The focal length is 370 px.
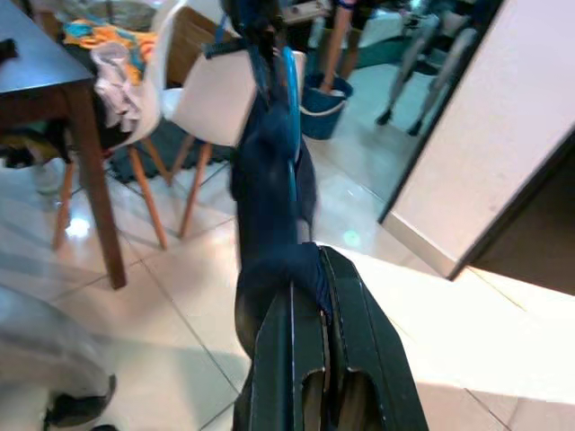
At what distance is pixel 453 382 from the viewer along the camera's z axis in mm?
991

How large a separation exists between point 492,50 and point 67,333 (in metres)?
1.150

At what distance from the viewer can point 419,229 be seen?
1.330 meters

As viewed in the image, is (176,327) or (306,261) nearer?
(306,261)

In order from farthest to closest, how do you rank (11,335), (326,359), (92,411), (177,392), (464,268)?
(464,268) → (177,392) → (92,411) → (11,335) → (326,359)

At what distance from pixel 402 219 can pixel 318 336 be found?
137.7cm

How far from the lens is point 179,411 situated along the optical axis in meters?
0.858

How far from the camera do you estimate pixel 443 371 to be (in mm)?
1010

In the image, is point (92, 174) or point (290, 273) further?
point (92, 174)

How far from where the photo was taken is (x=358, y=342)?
71mm

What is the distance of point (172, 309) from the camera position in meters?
1.086

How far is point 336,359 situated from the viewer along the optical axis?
70 mm

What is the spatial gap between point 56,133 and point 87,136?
17.6 centimetres

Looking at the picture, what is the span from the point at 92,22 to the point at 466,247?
4.487ft

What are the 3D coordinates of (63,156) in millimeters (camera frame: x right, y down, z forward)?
(-579, -135, 921)

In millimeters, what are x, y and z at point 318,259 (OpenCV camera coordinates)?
(8, 13, 94)

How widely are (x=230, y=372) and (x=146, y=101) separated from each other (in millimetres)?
750

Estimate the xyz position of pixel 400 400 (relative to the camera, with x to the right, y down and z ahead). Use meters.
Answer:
(0.020, 0.034, 0.063)

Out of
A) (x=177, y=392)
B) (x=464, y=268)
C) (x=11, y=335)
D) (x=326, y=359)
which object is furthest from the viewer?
(x=464, y=268)

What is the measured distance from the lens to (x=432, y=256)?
4.367ft

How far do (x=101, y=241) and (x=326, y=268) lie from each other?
1057 millimetres

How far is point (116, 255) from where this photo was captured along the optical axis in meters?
1.057

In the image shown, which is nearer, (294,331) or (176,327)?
(294,331)
